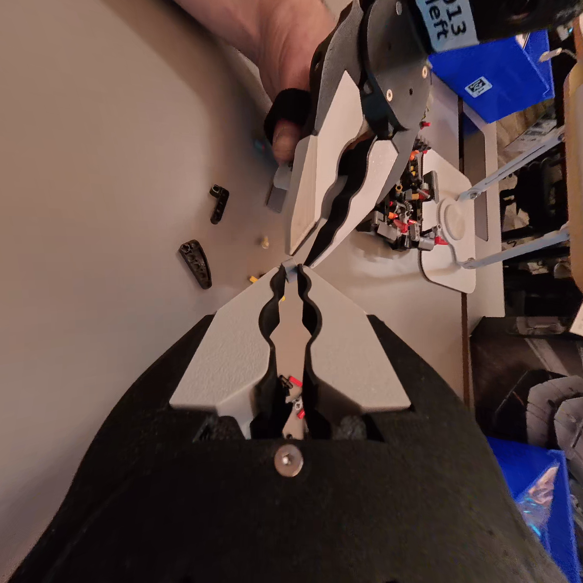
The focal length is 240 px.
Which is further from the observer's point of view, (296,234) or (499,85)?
(499,85)

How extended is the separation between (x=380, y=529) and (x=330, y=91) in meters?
0.172

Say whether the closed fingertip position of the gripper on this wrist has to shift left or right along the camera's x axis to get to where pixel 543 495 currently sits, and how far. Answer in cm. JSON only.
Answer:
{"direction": "right", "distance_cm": 32.1}

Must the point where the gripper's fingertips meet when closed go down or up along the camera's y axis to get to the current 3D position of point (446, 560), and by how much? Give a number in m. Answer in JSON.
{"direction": "down", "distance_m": 0.057}

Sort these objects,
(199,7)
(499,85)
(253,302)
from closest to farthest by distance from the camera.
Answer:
(253,302), (199,7), (499,85)

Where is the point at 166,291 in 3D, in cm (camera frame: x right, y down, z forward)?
(-9.6, 0.0, 18.8)

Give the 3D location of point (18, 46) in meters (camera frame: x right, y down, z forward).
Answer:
(-0.175, -0.157, 0.157)

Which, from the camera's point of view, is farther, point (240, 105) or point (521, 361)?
point (521, 361)

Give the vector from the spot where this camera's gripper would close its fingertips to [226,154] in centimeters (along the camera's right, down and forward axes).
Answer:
(-6.0, -11.1, 7.2)

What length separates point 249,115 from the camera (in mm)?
240

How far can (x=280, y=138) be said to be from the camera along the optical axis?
6.52 inches

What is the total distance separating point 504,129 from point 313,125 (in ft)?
12.780

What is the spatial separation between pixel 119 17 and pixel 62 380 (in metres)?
0.269

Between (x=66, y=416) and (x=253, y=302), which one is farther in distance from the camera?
(x=66, y=416)

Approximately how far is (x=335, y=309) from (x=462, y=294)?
436mm

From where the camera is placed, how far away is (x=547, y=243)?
0.975 ft

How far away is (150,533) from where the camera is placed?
0.132 ft

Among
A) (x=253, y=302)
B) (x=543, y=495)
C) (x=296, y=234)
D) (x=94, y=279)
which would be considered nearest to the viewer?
(x=253, y=302)

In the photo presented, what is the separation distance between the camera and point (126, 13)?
0.191 m

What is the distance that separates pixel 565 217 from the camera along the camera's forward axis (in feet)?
4.760

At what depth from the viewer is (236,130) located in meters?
0.232

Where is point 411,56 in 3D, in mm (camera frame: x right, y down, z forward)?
(76, -148, 154)

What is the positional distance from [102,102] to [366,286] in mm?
293

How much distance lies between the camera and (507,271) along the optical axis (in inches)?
62.71

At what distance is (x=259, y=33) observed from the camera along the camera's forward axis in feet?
0.604

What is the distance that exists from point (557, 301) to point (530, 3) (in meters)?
1.175

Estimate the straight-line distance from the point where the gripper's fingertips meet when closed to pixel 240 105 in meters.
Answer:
0.192
